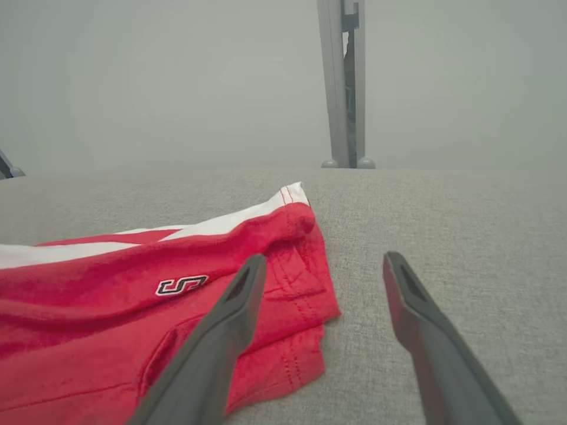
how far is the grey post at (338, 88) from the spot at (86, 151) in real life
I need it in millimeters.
677 millimeters
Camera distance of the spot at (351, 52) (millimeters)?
507 millimeters
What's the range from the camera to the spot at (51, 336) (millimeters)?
162 millimeters
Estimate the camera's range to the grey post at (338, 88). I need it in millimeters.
545 millimeters
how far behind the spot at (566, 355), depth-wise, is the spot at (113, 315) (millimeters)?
49 millimeters
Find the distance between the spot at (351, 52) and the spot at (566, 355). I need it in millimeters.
522 millimeters
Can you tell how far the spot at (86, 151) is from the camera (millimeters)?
826 millimeters
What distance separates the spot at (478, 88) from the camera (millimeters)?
463 millimeters
